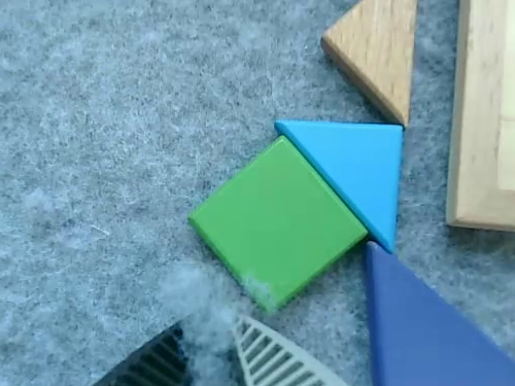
is the green square at <276, 223> over 1 cm wide
Yes or no?
Yes
For this image, determine the depth of the green square at <276, 223>. Give it in centimeters. Leave out the unit.
12.1
What's the 3D distance the light blue triangle at <356, 156> to the green square at <276, 223>, in centimeters? Leave out the unit.
2.7
